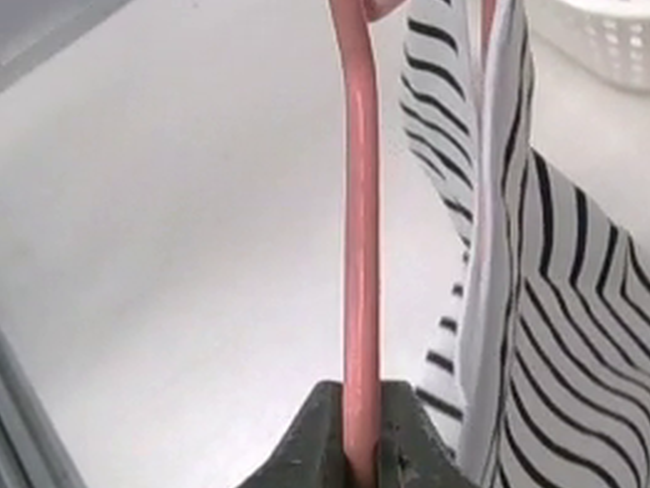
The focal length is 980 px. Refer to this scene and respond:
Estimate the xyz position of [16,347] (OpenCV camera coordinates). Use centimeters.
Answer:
(-17.1, 5.8, 55.2)

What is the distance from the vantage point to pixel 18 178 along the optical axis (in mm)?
627

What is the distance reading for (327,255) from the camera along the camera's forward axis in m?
0.516

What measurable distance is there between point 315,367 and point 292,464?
37.5 cm

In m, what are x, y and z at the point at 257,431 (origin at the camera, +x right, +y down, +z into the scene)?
(-0.032, 0.091, 0.474)

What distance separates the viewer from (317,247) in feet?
1.710

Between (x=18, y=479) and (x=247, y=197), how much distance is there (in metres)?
0.191

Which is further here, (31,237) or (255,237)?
(31,237)

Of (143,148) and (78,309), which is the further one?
(143,148)

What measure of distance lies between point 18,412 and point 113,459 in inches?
2.86

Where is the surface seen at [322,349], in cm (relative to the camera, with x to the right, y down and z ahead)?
(-0.1, 5.3, 48.7)

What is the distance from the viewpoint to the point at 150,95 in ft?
2.062

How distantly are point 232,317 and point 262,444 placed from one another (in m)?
0.076

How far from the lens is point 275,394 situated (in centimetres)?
48.2

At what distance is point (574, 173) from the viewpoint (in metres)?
0.493

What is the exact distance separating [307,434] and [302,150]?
0.448 metres

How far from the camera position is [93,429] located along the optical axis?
1.660 ft

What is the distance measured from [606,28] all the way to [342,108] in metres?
0.169

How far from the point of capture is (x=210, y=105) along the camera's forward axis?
605mm

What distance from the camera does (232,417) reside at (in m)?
0.482
